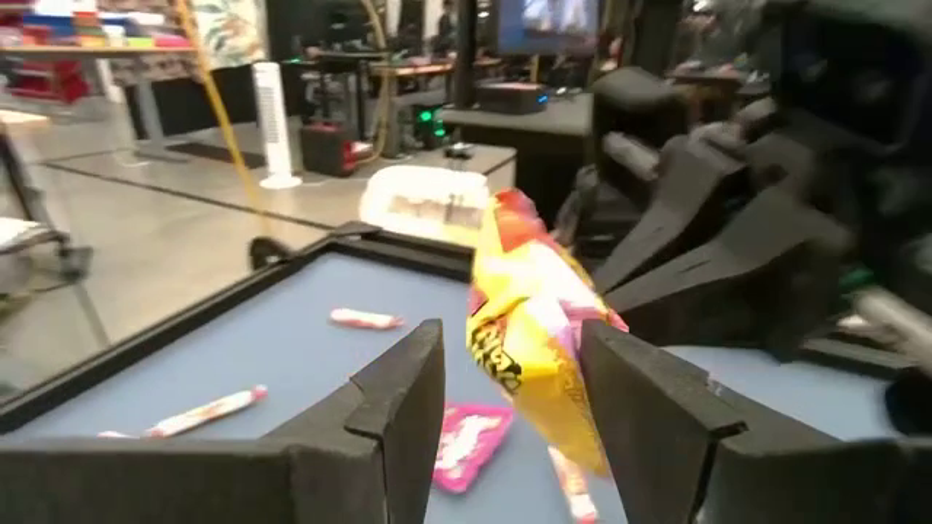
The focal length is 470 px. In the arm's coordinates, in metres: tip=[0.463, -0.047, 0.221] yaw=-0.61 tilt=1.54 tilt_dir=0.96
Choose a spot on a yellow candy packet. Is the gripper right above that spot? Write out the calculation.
Yellow candy packet: pixel (535, 299)
Where the gripper would land: (512, 359)
Gap right in the picture ≈ 0.006 m
Gap up in the picture ≈ 0.012 m
Picture right, in the arm's axes = (cos(yaw), sin(yaw)) = (cos(-0.61), sin(-0.61)) = (0.820, -0.573)
Picture up, in the arm's axes = (-sin(yaw), cos(yaw)) = (0.573, 0.820)
Move = gap right * picture right + gap up * picture up = 0.006 * (0.820, -0.573) + 0.012 * (0.573, 0.820) = (0.012, 0.006) m
New position = tip + move = (0.463, -0.047) + (0.012, 0.006) = (0.475, -0.041) m
Distance to move = sqrt(0.012^2 + 0.006^2) = 0.013 m
Lined up (within 0.02 m)? 0.013 < 0.02, so yes
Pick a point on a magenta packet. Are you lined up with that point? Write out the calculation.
Magenta packet: pixel (476, 424)
Where the gripper would land: (512, 359)
Gap right in the picture ≈ 0.006 m (measured parallel to the ground, though from here the point appears left of the landing spot)
Gap up in the picture ≈ 0.211 m (measured parallel to the ground, though from here the point appears below the landing spot)
Picture right, in the arm's axes = (cos(yaw), sin(yaw)) = (cos(-0.61), sin(-0.61)) = (0.820, -0.573)
Picture up, in the arm's axes = (-sin(yaw), cos(yaw)) = (0.573, 0.820)
Move = gap right * picture right + gap up * picture up = 0.006 * (0.820, -0.573) + 0.211 * (0.573, 0.820) = (0.126, 0.170) m
New position = tip + move = (0.463, -0.047) + (0.126, 0.170) = (0.589, 0.123) m
Distance to move = sqrt(0.126^2 + 0.170^2) = 0.212 m
Lined up (within 0.02 m)? 0.212 >= 0.02, so no
